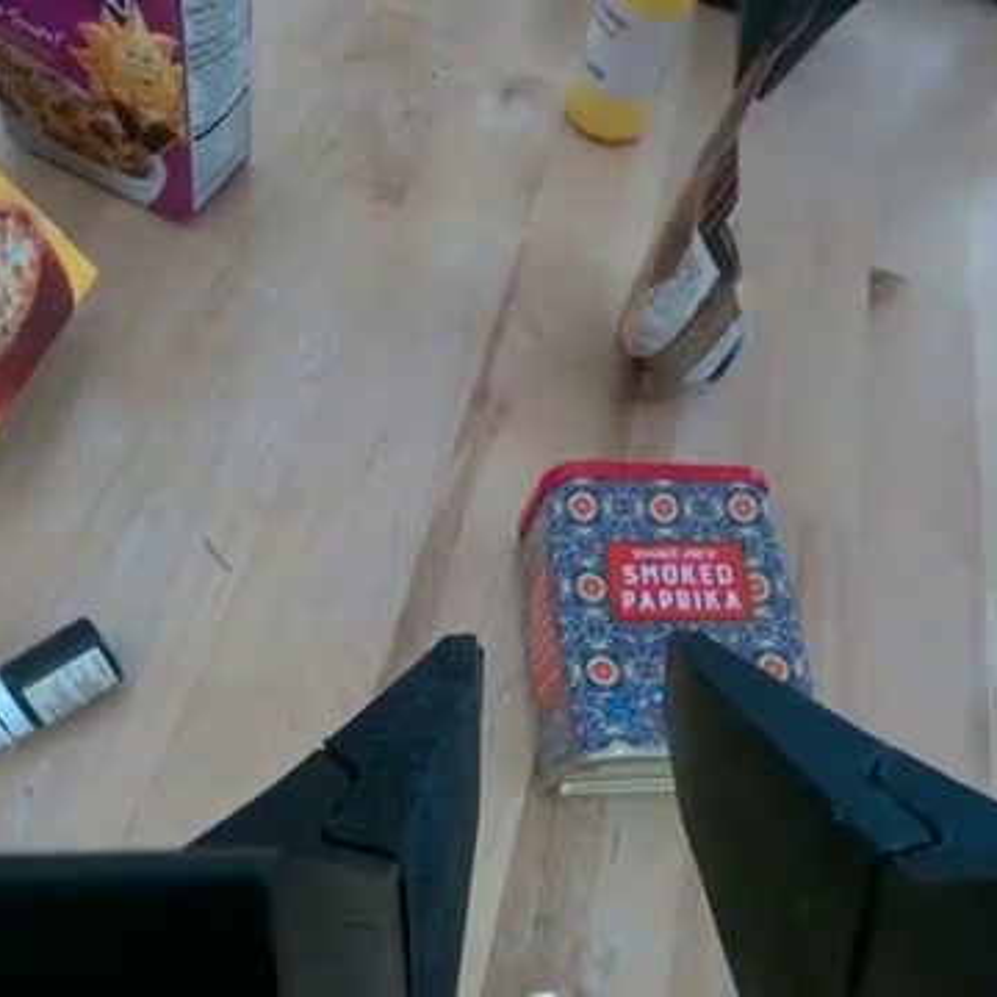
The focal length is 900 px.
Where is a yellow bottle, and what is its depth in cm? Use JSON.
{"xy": [621, 92], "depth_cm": 35.1}
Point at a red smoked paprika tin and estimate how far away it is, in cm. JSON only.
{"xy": [652, 555], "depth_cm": 23.5}
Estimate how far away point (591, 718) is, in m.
0.21
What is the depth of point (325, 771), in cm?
7.1
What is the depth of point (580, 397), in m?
0.31
